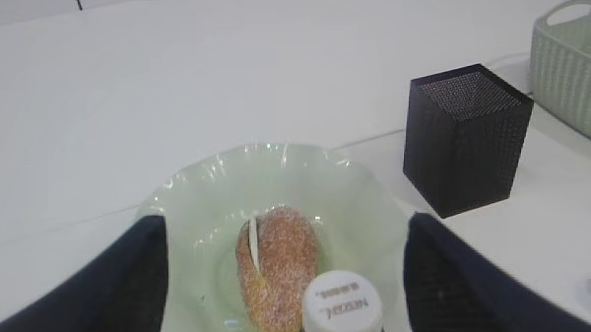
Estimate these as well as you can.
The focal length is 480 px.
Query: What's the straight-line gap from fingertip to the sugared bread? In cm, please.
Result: around 22.7 cm
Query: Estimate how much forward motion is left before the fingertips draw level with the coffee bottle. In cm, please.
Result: around 4.4 cm
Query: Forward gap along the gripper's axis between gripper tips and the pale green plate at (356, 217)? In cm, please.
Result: around 25.4 cm
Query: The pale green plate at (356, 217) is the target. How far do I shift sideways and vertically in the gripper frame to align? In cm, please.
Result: 6.4 cm right / 15.2 cm down
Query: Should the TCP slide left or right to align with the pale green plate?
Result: right
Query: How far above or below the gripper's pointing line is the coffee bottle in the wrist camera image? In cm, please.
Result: 6.6 cm down
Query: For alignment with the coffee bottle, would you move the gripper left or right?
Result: right
